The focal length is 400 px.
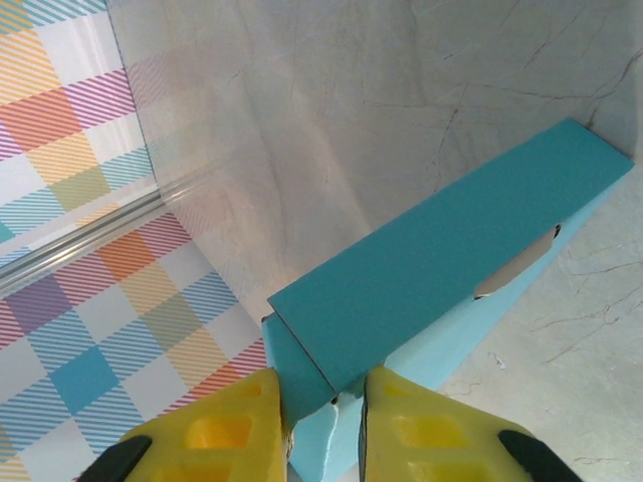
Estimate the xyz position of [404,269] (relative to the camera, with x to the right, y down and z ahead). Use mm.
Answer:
(23, 7, 105)

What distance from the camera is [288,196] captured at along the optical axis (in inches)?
13.84

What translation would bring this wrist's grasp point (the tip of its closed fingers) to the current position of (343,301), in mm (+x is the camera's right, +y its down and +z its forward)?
(5, -20, 6)

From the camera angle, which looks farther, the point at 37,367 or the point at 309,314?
the point at 37,367

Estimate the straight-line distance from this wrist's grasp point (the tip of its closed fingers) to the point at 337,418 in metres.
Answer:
0.010

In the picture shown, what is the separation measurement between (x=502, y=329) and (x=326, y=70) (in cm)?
18.2

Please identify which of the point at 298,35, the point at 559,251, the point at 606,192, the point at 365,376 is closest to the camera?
the point at 365,376

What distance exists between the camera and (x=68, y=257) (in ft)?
2.566

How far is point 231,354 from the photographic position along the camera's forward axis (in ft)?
2.522

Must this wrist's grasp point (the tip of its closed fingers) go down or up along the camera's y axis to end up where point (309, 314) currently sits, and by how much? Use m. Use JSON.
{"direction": "up", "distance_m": 0.017}

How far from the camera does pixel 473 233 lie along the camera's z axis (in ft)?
0.370

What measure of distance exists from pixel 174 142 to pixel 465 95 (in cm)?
45.9

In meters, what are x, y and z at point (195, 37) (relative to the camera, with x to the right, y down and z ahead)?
(-0.103, -0.174, 0.332)

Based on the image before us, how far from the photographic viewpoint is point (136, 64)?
495 millimetres

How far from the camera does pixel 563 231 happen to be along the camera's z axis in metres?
0.130

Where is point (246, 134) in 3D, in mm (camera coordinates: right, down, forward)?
(-63, -97, 352)

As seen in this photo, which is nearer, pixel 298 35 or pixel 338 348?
pixel 338 348

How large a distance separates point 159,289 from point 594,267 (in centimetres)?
77.4

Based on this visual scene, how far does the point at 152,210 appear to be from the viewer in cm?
85.7

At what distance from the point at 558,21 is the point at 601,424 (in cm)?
19.9

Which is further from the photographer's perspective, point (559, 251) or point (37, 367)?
point (37, 367)

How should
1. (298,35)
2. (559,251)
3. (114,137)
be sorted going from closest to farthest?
(559,251) < (298,35) < (114,137)

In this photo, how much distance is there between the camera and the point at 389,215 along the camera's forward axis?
255 mm

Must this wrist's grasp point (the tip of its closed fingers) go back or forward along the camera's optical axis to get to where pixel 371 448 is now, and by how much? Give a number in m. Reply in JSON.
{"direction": "back", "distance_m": 0.030}

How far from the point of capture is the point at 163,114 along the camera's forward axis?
514mm

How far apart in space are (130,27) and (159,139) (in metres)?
0.176

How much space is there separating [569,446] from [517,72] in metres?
0.221
